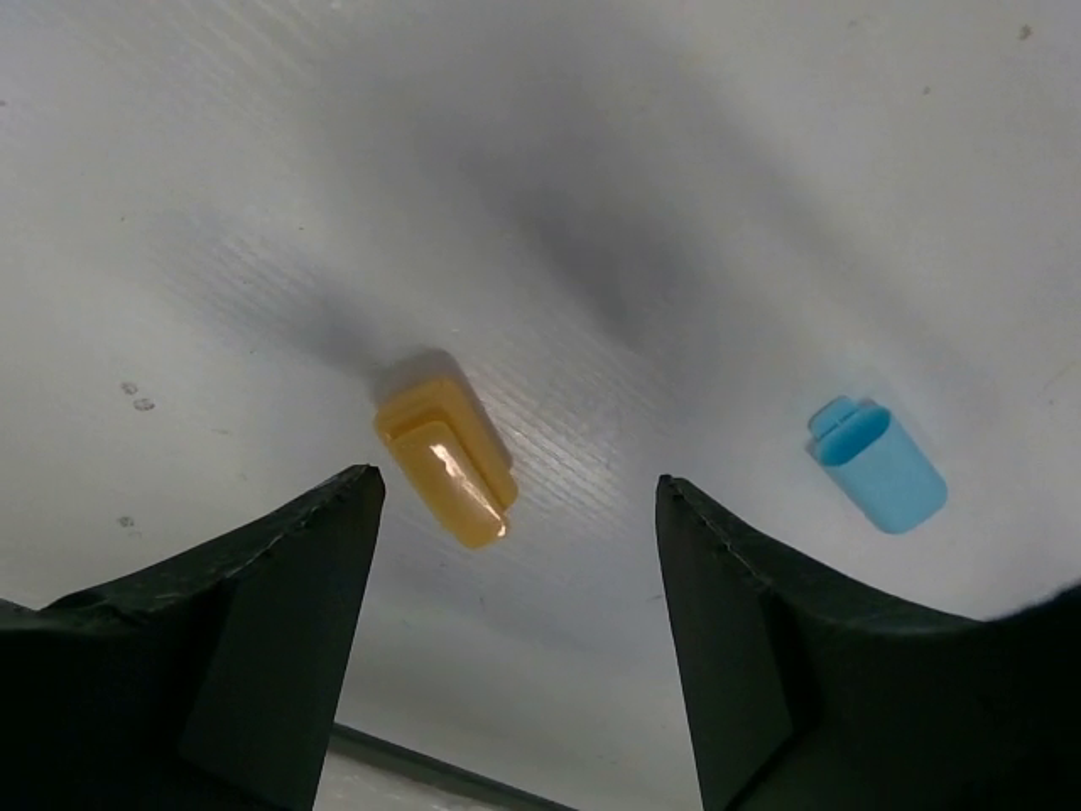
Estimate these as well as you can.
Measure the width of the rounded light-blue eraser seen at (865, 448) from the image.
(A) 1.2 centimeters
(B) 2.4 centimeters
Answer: B
